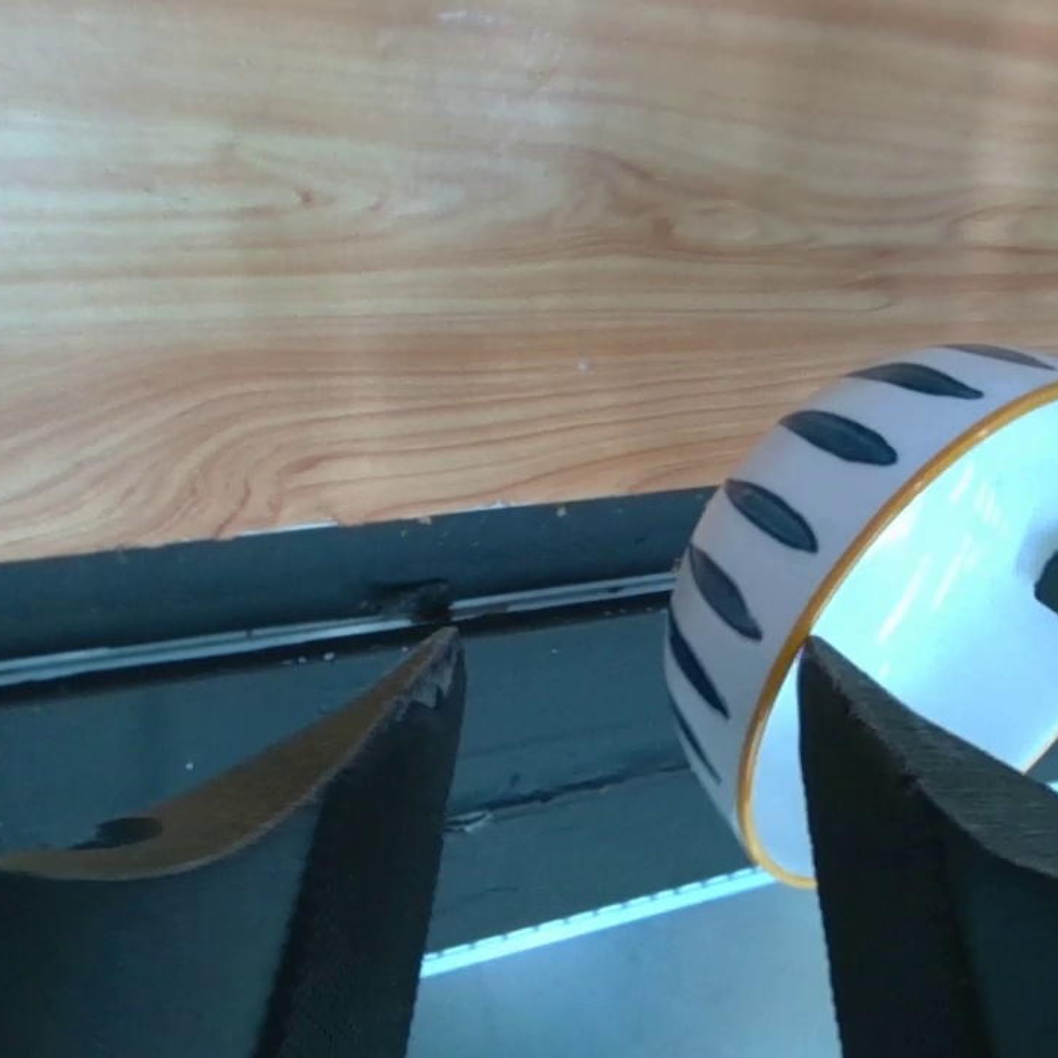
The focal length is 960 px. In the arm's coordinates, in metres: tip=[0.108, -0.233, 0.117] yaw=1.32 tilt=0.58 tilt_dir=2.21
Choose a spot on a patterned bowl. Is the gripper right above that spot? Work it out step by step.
Patterned bowl: pixel (832, 504)
Where the gripper would land: (463, 433)
Gap right in the picture: about 0.034 m
Gap up in the picture: about 0.022 m, ignoring height (the point only appears below the landing spot because of the viewpoint)
Picture right, in the arm's axes = (cos(yaw), sin(yaw)) = (cos(1.32), sin(1.32)) = (0.248, 0.969)
Picture up, in the arm's axes = (-sin(yaw), cos(yaw)) = (-0.969, 0.248)
Move = gap right * picture right + gap up * picture up = 0.034 * (0.248, 0.969) + 0.022 * (-0.969, 0.248) = (-0.013, 0.038) m
New position = tip + move = (0.108, -0.233) + (-0.013, 0.038) = (0.095, -0.195) m
Distance to move = sqrt((-0.013)^2 + 0.038^2) = 0.040 m
Lined up (within 0.02 m)? 0.040 >= 0.02, so no
